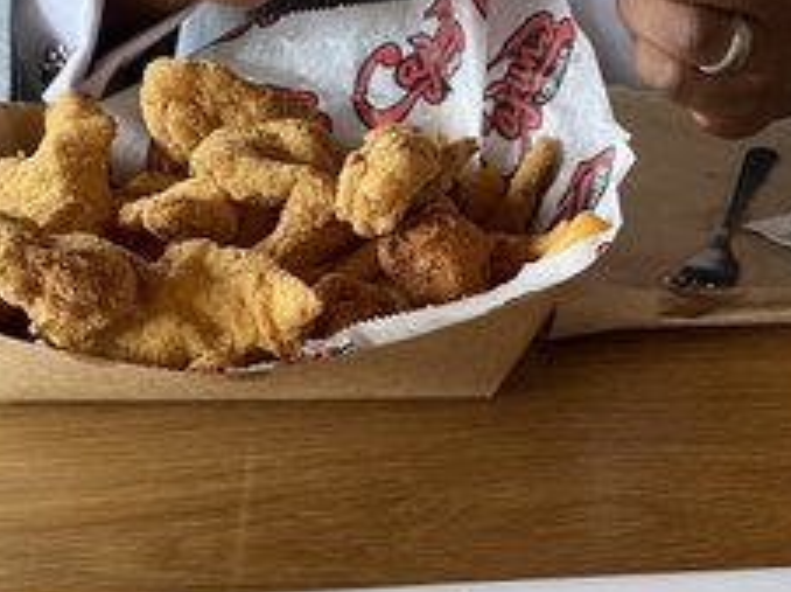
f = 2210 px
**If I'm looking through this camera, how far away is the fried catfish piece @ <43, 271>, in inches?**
28.7 inches

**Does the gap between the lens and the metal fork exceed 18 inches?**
Yes

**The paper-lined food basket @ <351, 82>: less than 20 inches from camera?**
No

